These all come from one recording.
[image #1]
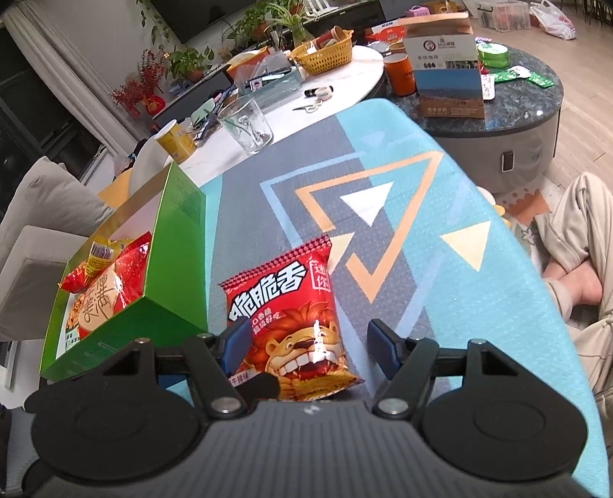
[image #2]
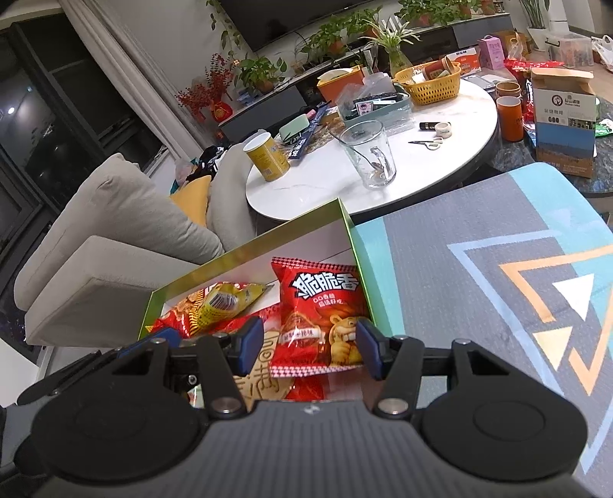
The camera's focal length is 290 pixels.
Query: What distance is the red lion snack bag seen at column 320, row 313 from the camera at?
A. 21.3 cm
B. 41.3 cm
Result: A
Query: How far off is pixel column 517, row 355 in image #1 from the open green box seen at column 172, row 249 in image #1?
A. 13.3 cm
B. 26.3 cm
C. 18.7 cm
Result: B
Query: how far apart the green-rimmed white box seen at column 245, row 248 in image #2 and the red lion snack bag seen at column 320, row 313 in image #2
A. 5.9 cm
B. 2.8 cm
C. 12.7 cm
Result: C
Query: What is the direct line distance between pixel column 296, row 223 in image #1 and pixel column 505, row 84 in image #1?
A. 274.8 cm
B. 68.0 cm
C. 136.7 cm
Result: B
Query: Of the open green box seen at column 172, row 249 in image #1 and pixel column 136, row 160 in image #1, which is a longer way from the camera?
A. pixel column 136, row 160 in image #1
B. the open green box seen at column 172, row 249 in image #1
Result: A
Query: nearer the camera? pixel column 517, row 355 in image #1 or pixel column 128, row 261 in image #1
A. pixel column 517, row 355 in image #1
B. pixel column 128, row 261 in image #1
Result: A
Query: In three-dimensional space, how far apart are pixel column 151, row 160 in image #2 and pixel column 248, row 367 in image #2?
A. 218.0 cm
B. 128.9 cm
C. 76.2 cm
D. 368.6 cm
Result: A
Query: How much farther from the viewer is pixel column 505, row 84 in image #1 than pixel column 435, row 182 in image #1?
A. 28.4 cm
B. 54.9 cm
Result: A
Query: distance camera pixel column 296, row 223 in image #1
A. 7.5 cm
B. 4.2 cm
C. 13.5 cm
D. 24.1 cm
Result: D
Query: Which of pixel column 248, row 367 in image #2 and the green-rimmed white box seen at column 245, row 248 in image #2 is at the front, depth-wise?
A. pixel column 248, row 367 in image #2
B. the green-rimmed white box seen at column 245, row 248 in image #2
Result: A
